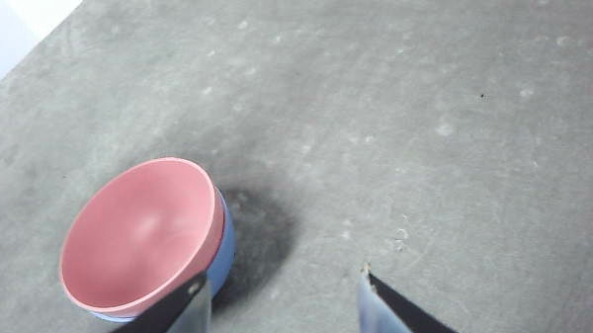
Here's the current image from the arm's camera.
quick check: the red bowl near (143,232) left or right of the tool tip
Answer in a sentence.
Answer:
Relative to my fingers, the red bowl near (143,232) is on my left.
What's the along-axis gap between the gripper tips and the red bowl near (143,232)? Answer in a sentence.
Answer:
For the fingertips to be even with the red bowl near (143,232), the arm must advance 0.291 meters.
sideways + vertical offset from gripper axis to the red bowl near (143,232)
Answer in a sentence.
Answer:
The alignment correction needed for the red bowl near (143,232) in the end effector's frame is 0.141 meters to the left and 0.125 meters down.
